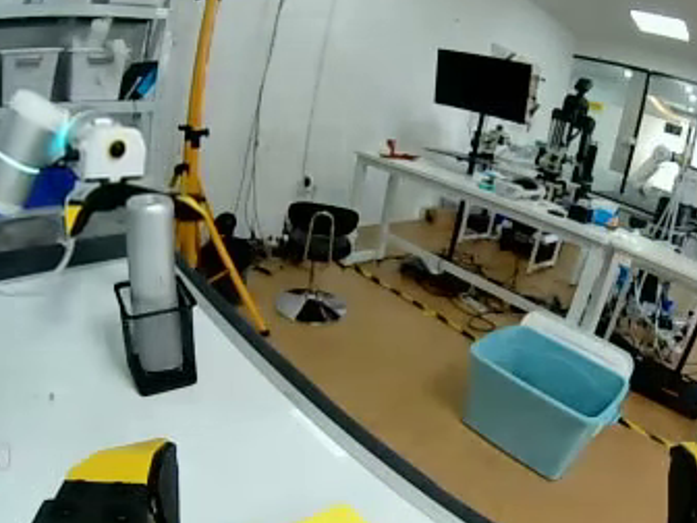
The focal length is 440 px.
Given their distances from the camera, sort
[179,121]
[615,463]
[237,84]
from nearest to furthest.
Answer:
1. [615,463]
2. [179,121]
3. [237,84]

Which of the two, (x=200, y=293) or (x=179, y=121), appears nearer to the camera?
(x=200, y=293)

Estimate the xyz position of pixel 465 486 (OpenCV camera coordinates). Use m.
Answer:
(0.354, 0.733, 1.246)

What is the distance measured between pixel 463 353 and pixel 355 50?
2.25 m

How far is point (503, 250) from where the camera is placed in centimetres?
366.8

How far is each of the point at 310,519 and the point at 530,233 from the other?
11.215 feet

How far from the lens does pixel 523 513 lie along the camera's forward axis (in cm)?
113.1

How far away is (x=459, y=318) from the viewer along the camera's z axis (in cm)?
234.9

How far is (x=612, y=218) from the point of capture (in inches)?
66.23

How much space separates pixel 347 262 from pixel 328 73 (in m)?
1.33

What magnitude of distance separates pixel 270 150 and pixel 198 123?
0.98 metres

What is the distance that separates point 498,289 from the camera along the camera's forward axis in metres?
2.38

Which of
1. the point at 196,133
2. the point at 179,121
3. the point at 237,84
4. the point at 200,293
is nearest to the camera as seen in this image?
the point at 200,293

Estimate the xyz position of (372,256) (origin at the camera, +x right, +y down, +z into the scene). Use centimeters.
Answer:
(16.0, -3.5, 295.0)

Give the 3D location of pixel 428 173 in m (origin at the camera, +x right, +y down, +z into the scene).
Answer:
(0.394, -0.444, 2.138)

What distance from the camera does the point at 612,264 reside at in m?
1.51

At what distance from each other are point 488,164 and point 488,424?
1.92 m

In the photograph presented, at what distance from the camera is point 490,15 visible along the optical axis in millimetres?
3669

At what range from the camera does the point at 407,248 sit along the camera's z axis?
2860 millimetres

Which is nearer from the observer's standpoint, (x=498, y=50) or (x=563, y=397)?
(x=563, y=397)

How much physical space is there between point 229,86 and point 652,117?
192.93 inches

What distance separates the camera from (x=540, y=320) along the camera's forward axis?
68.00 inches

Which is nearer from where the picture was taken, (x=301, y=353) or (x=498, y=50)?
(x=301, y=353)
